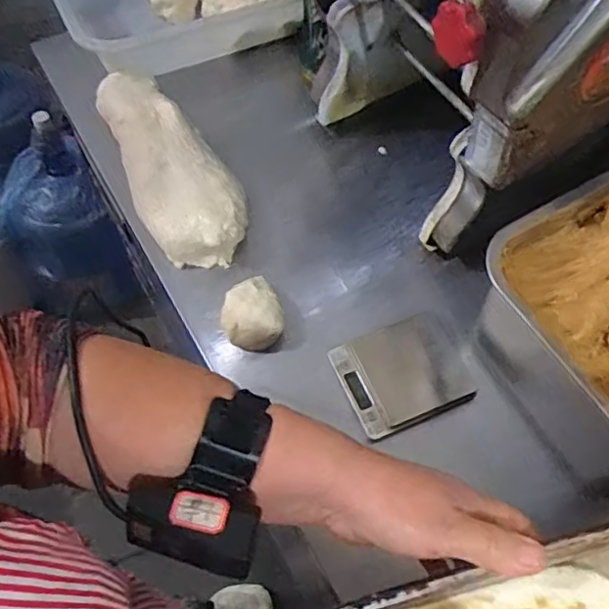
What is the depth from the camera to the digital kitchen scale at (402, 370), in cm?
62.7
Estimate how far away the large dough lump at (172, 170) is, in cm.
72.2
